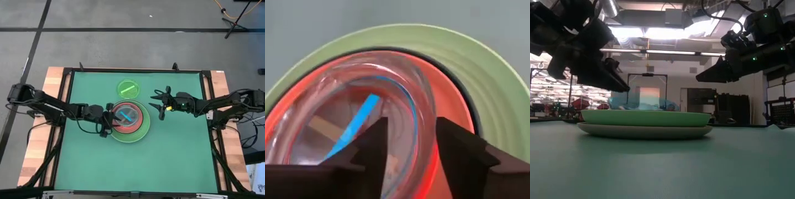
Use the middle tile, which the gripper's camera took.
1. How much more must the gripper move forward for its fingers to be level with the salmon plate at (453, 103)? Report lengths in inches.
Roughly 2.4 inches ahead of the tips.
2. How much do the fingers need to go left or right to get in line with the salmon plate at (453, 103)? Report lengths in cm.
About 4.1 centimeters to the right.
